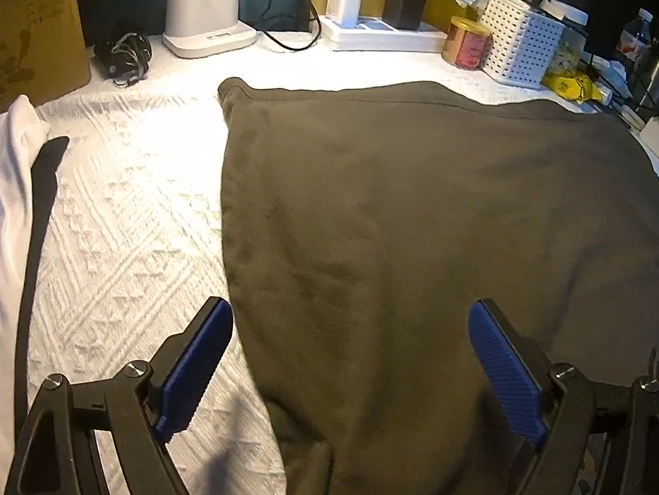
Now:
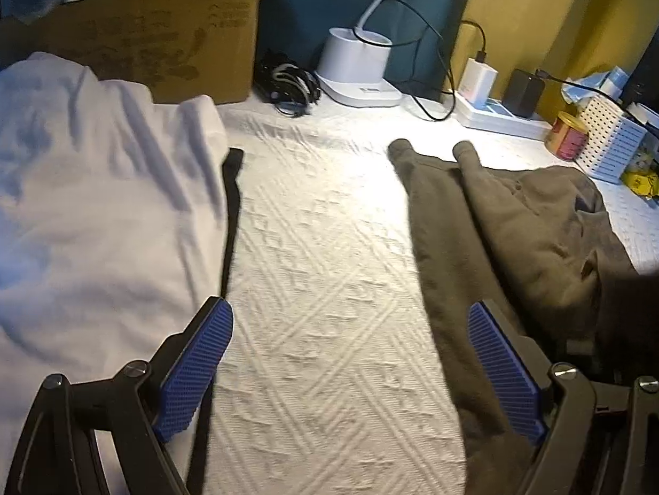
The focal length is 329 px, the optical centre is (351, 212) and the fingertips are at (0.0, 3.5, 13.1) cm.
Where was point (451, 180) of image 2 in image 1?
[280, 111]
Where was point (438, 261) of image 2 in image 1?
[242, 210]
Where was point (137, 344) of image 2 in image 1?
out of view
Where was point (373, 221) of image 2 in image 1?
[179, 177]
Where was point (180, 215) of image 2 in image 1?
out of view
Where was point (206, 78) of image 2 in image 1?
[42, 74]
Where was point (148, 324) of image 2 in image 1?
out of view
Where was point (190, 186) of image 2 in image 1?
[7, 189]
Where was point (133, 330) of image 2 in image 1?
out of view
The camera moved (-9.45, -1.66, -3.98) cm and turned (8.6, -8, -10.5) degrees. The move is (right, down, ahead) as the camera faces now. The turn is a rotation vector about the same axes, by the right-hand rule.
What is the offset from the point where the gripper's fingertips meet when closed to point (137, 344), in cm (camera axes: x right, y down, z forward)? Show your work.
Same point in image 1: out of view, so can't triangulate
Depth ≈ 11.9 cm
Right of the camera ≈ -9.9 cm
Down from the camera ≈ 6.1 cm
From the fingertips = (right, down, depth) - fingertips = (-9.9, 6.1, 11.9) - (0.0, 3.5, 13.1) = (-9.9, 2.6, -1.2) cm
Would the fingertips close on that exact spot? no
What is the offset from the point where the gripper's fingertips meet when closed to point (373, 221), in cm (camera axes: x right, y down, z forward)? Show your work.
Same point in image 1: (179, 177)
Lens distortion: too large to triangulate
Depth ≈ 24.2 cm
Right of the camera = (x - centre x) * depth / focal length = (373 - 351) * 24.2 / 329 = 1.6 cm
Down from the camera = (y - centre y) * depth / focal length = (221 - 212) * 24.2 / 329 = 0.7 cm
From the fingertips = (right, down, depth) - fingertips = (1.6, 0.7, 24.2) - (0.0, 3.5, 13.1) = (1.6, -2.8, 11.1) cm
Would the fingertips close on that exact spot? no
